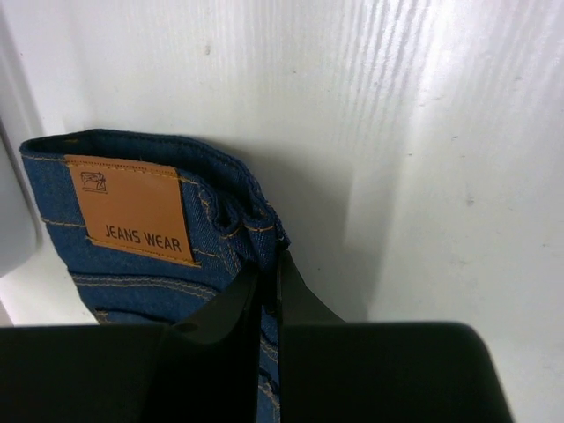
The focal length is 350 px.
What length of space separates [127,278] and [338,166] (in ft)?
0.44

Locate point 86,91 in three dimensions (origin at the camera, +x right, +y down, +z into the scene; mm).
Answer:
(-115, -72, 200)

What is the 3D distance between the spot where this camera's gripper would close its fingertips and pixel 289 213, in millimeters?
27

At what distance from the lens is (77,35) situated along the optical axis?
0.18m

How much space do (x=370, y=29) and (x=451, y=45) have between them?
0.086 ft

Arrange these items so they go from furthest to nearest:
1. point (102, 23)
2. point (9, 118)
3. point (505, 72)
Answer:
point (9, 118) > point (102, 23) > point (505, 72)

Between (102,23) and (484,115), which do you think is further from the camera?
(102,23)

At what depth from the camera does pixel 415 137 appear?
122 millimetres

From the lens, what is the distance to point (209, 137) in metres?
0.17

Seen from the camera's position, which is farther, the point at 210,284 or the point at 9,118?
the point at 9,118

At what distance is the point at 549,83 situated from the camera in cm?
9.8

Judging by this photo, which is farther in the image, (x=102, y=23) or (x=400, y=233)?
(x=102, y=23)

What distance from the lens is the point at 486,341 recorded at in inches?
5.66

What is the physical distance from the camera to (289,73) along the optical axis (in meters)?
0.14

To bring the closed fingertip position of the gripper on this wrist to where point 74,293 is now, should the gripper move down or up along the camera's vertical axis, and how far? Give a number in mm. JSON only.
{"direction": "down", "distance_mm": 62}

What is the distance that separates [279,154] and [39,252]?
0.32m

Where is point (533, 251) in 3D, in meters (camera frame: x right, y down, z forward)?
(0.087, 0.013, 0.119)

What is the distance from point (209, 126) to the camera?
16.6cm

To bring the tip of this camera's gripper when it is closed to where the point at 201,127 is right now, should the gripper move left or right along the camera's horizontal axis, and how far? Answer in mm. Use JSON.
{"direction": "left", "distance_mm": 35}

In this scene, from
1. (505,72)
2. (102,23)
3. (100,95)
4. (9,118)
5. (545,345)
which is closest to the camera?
(505,72)

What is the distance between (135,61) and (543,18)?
166 millimetres

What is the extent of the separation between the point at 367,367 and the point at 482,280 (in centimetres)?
12.4

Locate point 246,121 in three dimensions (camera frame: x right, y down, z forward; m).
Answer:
(-0.017, -0.042, 0.154)

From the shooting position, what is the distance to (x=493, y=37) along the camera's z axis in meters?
0.10

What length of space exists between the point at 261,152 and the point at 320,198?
3.4 cm

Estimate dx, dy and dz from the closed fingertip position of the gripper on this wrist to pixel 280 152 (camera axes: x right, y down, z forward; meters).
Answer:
(0.004, -0.047, 0.003)

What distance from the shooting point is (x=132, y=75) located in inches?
6.94
